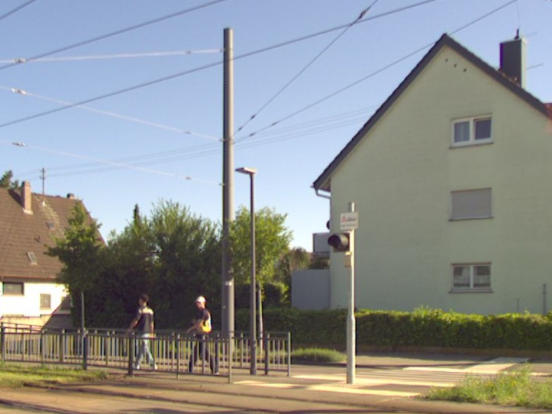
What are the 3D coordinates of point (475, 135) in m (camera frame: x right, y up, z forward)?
(7.59, 2.59, 30.95)

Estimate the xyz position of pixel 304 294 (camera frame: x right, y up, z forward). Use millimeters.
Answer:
(1209, -3747, 33749)

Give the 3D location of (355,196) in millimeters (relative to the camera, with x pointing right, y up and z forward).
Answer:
(3281, 371, 32832)

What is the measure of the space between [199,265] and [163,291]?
2264 mm

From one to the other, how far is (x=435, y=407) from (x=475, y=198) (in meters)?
20.0

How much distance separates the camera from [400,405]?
1162 cm

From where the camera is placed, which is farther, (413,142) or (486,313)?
(413,142)

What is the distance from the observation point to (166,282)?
30.0m

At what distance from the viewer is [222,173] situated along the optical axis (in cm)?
2626

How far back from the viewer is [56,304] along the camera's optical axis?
5026 cm

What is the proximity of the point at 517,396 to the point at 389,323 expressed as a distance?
43.2 feet

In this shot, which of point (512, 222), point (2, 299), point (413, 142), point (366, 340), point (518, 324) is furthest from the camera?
point (2, 299)

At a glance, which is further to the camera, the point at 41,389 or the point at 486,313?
the point at 486,313

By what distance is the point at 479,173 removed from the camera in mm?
30432

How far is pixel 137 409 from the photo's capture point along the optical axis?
10994mm

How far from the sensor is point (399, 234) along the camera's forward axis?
31.7 meters

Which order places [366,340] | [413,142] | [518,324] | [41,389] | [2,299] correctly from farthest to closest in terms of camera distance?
1. [2,299]
2. [413,142]
3. [366,340]
4. [518,324]
5. [41,389]

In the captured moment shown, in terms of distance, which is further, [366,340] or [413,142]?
[413,142]

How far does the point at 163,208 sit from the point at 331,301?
8.27 meters

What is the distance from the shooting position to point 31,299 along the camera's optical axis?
48.6 meters

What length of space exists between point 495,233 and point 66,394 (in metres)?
20.7

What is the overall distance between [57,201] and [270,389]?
1818 inches

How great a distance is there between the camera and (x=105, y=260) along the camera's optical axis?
2973 cm
